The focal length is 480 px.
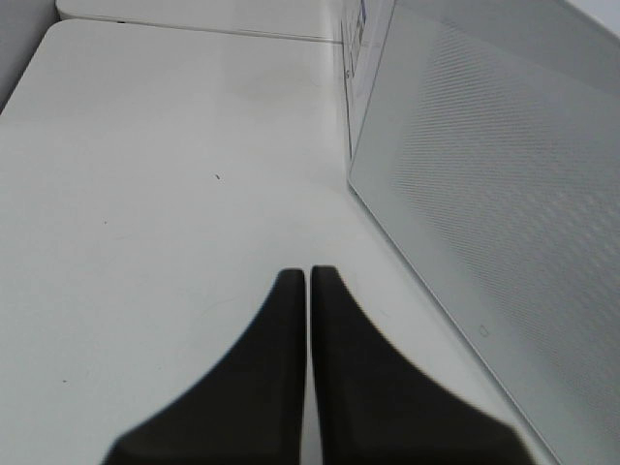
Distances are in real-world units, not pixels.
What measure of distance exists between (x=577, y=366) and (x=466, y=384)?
9.9 cm

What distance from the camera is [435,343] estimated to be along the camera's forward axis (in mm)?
373

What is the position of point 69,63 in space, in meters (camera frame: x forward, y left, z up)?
(0.522, 0.258, 0.160)

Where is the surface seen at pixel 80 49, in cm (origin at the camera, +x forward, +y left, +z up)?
(53.8, 25.3, 18.0)

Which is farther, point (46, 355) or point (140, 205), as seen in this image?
point (140, 205)

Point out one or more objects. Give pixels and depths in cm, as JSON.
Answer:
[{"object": "open microwave door", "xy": [483, 194], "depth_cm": 29.3}]

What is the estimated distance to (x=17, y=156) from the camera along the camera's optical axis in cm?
44.1

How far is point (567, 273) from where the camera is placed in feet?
0.85

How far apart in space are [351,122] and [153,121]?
0.655 feet

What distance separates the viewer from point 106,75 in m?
0.52

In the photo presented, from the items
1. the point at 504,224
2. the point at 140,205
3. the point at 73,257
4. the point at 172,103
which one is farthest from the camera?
the point at 172,103

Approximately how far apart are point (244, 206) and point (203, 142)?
89 millimetres

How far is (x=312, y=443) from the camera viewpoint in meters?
0.32

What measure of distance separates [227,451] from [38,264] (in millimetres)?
384

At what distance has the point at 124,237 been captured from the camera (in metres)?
0.40

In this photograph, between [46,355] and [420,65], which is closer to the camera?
[420,65]

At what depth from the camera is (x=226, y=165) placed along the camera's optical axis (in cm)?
46.0

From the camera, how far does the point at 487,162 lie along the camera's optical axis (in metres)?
0.28
